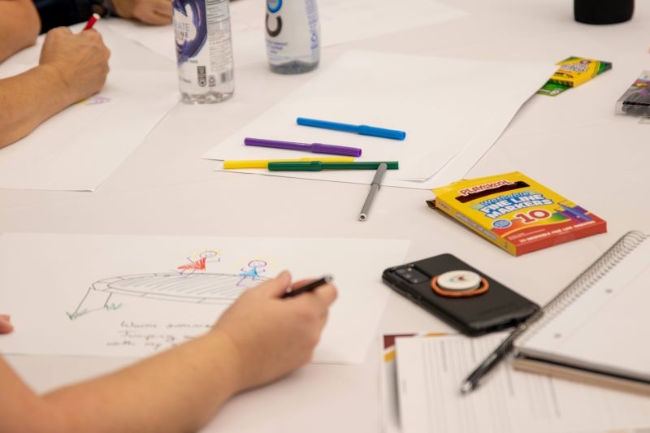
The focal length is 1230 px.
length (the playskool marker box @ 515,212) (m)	0.2
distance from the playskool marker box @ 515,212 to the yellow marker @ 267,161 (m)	0.3
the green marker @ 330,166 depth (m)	1.3
